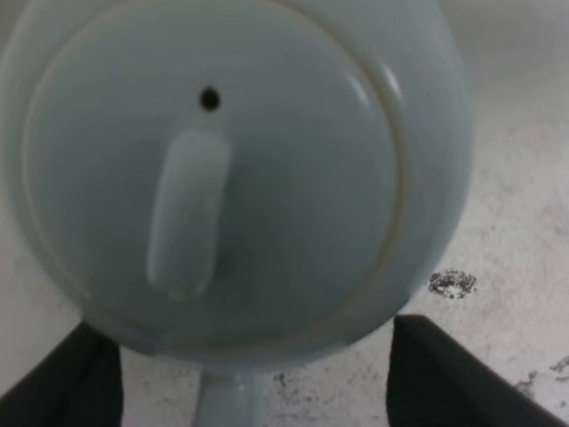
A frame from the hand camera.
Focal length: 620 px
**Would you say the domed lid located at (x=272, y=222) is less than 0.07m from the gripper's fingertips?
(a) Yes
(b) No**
(a) Yes

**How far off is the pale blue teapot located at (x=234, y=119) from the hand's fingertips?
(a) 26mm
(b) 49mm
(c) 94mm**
(b) 49mm

